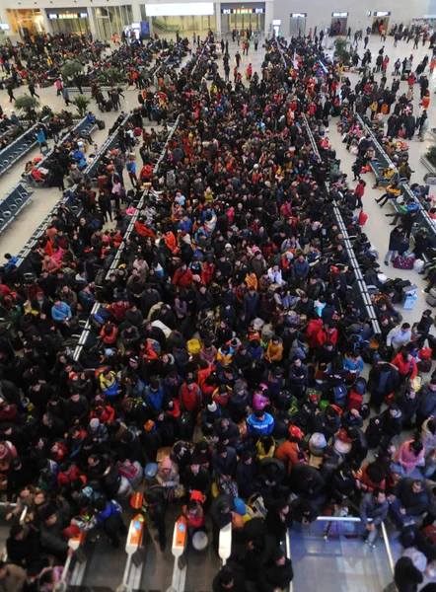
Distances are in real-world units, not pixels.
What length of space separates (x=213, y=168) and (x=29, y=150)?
1071 centimetres

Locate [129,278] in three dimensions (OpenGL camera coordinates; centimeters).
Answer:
(-188, 37, -871)

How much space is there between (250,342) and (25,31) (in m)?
50.9

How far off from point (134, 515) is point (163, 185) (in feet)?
33.6

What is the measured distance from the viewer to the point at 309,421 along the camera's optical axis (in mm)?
6266

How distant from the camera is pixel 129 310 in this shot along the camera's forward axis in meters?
7.71

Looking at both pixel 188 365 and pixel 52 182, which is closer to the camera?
pixel 188 365

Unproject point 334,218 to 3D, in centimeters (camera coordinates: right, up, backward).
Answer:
(330, 218, -1152)

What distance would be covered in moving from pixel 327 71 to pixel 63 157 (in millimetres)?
19506

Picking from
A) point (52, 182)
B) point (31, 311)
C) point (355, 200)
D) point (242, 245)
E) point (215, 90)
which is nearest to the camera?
point (31, 311)

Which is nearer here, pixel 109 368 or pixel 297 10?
pixel 109 368

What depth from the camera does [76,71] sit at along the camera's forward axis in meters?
26.4

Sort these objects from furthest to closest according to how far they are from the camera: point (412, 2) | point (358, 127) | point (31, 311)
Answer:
point (412, 2) → point (358, 127) → point (31, 311)

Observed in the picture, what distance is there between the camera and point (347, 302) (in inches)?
320

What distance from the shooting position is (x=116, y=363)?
24.4 feet

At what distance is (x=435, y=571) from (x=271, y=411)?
105 inches

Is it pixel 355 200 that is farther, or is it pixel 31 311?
pixel 355 200

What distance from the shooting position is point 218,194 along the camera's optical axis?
12562 mm

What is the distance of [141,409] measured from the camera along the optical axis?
6129 millimetres

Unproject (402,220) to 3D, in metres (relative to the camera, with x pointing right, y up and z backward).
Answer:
(5.31, 2.17, -11.73)

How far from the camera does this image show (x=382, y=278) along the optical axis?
9711 millimetres

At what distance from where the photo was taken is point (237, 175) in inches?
515

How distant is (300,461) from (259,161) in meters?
11.6
